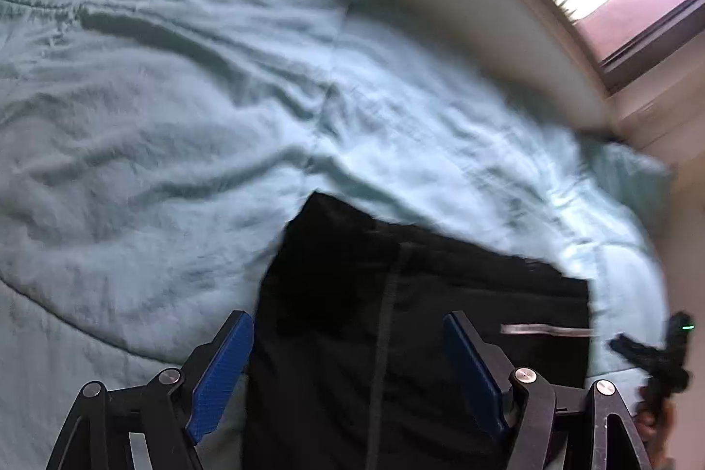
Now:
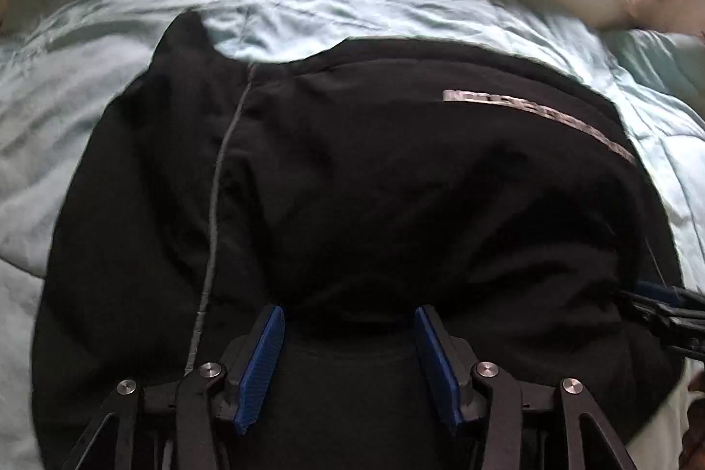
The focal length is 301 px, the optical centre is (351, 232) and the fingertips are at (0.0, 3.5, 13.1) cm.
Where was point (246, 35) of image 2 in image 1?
[324, 119]
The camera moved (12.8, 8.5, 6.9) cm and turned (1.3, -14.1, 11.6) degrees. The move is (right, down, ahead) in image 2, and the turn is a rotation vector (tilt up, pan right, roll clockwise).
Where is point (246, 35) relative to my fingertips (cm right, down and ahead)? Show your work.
Match in image 1: (324, 119)
Lens distortion: too large to triangulate
Estimated depth ≈ 23.3 cm
Right of the camera ≈ -10.2 cm
Down from the camera ≈ -19.2 cm
From the fingertips = (right, down, depth) - fingertips = (-10.2, -19.2, 23.3) - (0.0, 3.5, 13.1) = (-10.2, -22.7, 10.2) cm
Between the fingers? no
